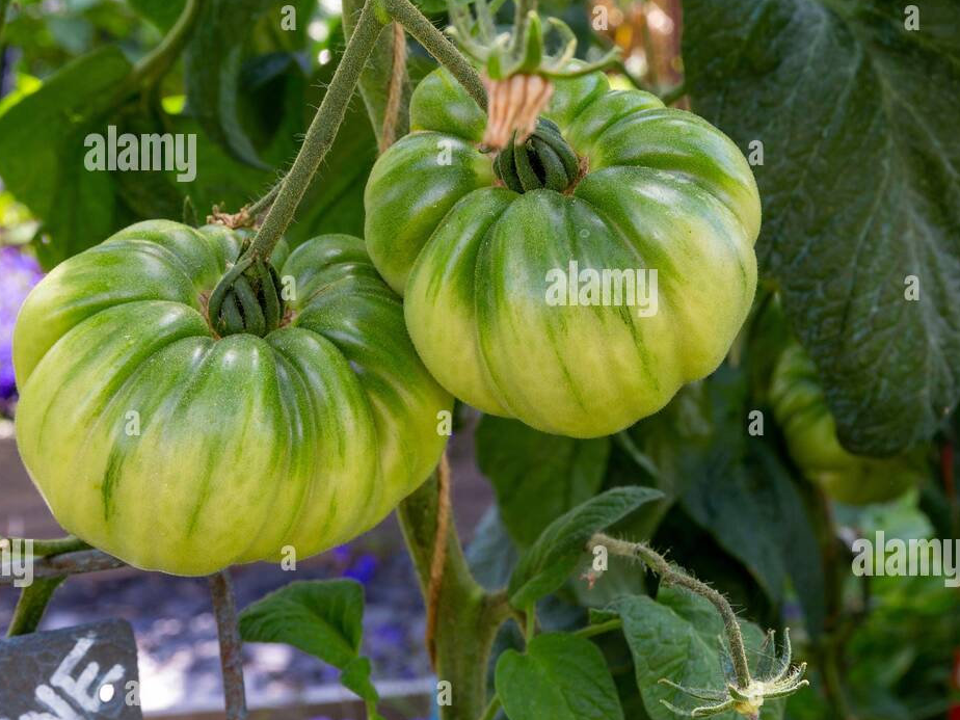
How much distance lies between the large dark green leaf at (872, 150) and the green tomato at (217, 403), point to point? (in centimeters) Reply in plain English.
Measured point to point, the large dark green leaf at (872, 150) and the green tomato at (217, 403) are 19.4 cm apart.
How much distance lies between the hairy stem at (453, 613) and the point at (80, 694), point to point? (in centimeters) Reply in plain English.
Measured point to point, the hairy stem at (453, 613) and the point at (80, 694) are 9.5 cm apart.
How much distance lies between the tomato stem at (688, 586) and the point at (157, 322), point to point? (in centimeters) Reply in plain English.
Measured point to point, the tomato stem at (688, 586) and the point at (157, 322) are 13.5 cm apart.
How much distance lies between the point at (903, 218) and the point at (230, 445), point to point? (in centimeters) Reply in plain English.
Measured point to point, the point at (903, 218) and the point at (230, 445) are 19.2 cm apart.
Is the large dark green leaf at (872, 150) out past 100 cm from the camera? Yes or no?
No
Would you say the tomato stem at (688, 586) sits under 20 cm away from the camera? Yes or no?
No
